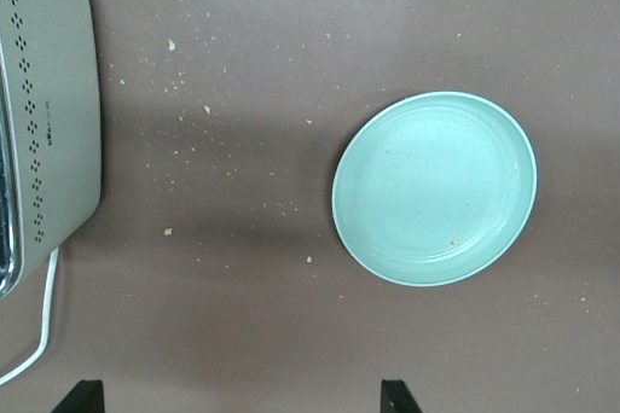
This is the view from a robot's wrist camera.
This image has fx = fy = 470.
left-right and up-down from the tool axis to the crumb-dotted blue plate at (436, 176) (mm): 174 right and 71 up
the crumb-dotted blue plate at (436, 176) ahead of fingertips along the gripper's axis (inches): 12
